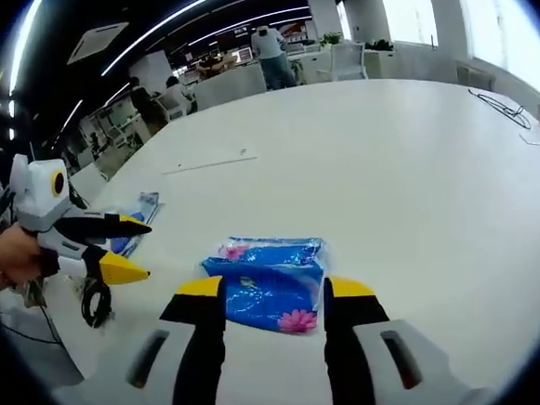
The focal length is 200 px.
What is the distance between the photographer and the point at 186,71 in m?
2.75

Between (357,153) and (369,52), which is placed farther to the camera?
(369,52)

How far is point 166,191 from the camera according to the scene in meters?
0.42

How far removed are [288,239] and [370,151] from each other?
0.23 m

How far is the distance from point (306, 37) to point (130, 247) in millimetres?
5838

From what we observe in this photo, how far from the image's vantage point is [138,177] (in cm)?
55.1

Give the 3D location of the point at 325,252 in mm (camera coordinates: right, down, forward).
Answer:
(60, 54, 201)

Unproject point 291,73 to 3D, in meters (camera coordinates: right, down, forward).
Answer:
(0.311, -1.857, 2.387)

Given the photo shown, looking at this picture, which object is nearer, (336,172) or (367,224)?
(367,224)

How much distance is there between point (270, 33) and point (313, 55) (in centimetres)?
71.5

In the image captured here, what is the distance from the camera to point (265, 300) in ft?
0.61

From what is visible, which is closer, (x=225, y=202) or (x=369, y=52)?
(x=225, y=202)

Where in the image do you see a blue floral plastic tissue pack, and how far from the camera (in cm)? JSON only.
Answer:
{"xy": [270, 285], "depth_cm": 19.5}

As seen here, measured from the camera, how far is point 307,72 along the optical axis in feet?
7.64

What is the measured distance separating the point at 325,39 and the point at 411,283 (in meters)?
3.55

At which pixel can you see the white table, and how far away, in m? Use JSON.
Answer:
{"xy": [400, 160], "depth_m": 0.286}

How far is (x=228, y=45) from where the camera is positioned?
242.0 cm

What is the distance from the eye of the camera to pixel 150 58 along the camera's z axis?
3563 millimetres

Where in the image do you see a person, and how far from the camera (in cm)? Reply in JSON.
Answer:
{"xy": [268, 53], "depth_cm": 206.3}

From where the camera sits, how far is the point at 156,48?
3472 mm
